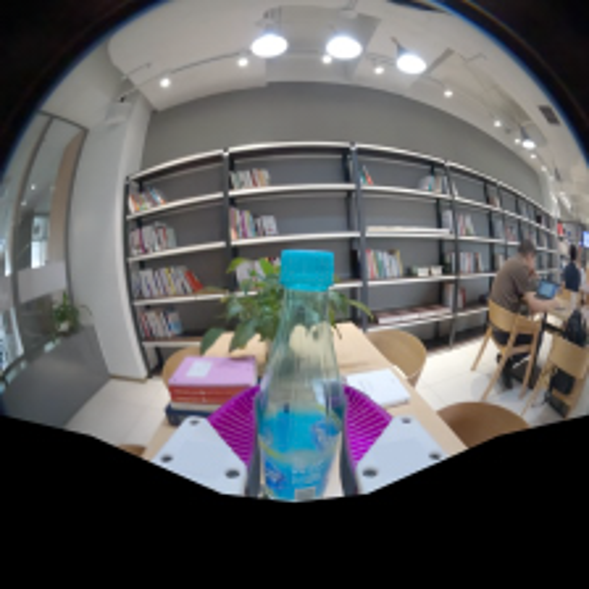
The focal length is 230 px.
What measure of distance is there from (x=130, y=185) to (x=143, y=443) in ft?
7.376

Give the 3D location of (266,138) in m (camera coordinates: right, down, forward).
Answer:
(-0.280, -1.525, 1.862)

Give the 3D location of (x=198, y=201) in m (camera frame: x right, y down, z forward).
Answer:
(-0.802, -0.766, 1.672)

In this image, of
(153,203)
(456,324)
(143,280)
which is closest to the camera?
(153,203)

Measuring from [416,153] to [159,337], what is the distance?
3.086 metres

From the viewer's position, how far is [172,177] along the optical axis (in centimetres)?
183.8

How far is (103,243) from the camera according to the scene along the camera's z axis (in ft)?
5.148

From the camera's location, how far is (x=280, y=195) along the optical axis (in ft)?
6.389

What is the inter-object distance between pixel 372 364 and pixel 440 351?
191.7 cm

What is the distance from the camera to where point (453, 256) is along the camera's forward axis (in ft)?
6.486

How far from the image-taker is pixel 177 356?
0.874m

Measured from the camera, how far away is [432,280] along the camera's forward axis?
186.7 centimetres

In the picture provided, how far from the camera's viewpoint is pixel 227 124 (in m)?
1.802

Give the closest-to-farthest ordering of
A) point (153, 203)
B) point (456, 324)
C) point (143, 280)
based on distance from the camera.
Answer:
point (153, 203) → point (143, 280) → point (456, 324)

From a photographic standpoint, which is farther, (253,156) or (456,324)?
(456,324)

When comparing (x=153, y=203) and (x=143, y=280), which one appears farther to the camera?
(x=143, y=280)

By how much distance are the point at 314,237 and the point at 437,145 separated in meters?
2.061

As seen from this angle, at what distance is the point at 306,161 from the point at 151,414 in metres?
2.632

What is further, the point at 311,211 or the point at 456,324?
the point at 456,324

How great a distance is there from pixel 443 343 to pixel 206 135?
11.160 ft

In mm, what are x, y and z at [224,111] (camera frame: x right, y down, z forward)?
(-752, -1936, 1763)

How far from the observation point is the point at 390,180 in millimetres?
1979

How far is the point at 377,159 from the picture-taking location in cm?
192.7
